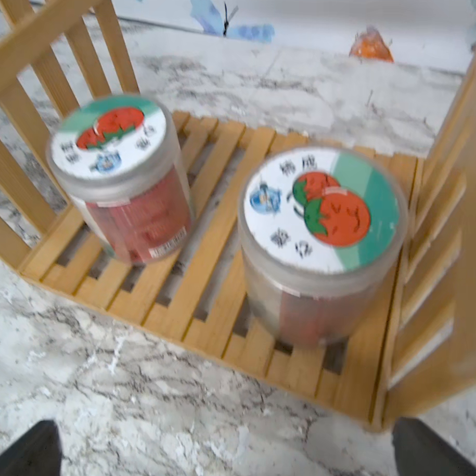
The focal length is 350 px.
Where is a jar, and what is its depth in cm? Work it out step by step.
Position in the image: (113, 153)
Endpoints: (74, 206), (180, 153)
Span in the image = √((180 - 74)² + (206 - 153)²) = 119 px
True span ≈ 7.4 cm
Depth = focal length · true span / span in the image = 350 · 7.4 / 119 = 21.8 cm
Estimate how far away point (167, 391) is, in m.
0.242
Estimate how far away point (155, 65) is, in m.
0.458
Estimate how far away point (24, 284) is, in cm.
30.2
